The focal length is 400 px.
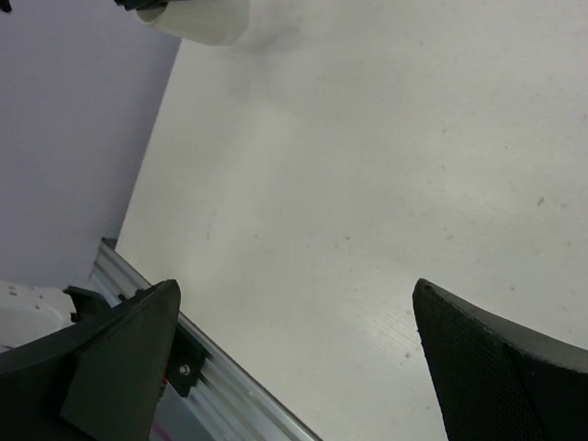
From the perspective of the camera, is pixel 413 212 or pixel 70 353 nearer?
pixel 70 353

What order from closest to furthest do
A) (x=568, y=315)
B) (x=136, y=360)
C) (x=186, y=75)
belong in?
(x=136, y=360)
(x=568, y=315)
(x=186, y=75)

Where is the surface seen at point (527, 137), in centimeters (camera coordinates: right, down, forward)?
(17.9, -6.3, 30.3)

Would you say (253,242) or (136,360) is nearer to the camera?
(136,360)

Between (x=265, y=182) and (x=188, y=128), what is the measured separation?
223mm

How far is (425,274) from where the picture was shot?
0.338 m

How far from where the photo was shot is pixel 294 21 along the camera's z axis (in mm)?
515

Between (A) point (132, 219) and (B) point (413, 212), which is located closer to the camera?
(B) point (413, 212)

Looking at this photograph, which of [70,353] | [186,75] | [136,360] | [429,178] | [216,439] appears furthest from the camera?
[186,75]

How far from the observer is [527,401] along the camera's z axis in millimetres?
72

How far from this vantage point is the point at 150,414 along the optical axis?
0.119 metres

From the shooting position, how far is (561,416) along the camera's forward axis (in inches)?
2.47

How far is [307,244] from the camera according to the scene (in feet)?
1.419

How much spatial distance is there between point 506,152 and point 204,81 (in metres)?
0.477

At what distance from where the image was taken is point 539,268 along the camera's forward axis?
281 millimetres

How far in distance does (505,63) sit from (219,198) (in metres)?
0.371

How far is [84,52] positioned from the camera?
26.00 inches

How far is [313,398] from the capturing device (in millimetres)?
391

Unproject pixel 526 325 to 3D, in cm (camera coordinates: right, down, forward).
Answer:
(16.6, 7.5, 28.0)

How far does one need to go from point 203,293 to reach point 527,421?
0.501m

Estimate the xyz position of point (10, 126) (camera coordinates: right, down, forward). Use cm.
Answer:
(-44.3, -14.6, 62.3)

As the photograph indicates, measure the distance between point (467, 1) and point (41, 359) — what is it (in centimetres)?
41.4

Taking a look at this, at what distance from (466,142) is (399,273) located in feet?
0.411
